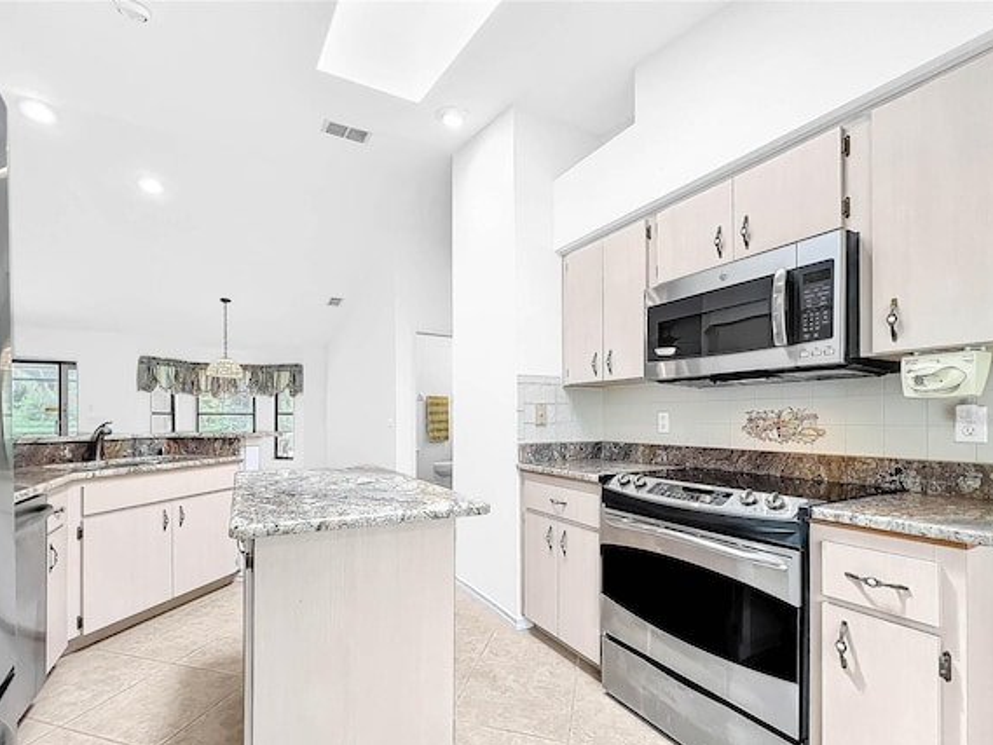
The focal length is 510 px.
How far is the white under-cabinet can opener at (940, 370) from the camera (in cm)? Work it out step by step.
Edges: (899, 374), (990, 371)
True size ≈ 25.1 cm
Apparent size = √((990 − 899)² + (374 − 371)²) = 91 px
Distance = focal length × true size ÷ apparent size = 510 × 25.1 ÷ 91 = 140.7 cm
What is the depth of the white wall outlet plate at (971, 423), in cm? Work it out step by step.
Edges: (971, 403), (971, 443)
True size ≈ 12.0 cm
Apparent size = 443 − 403 = 40 px
Distance = focal length × true size ÷ apparent size = 510 × 12.0 ÷ 40 = 153.0 cm
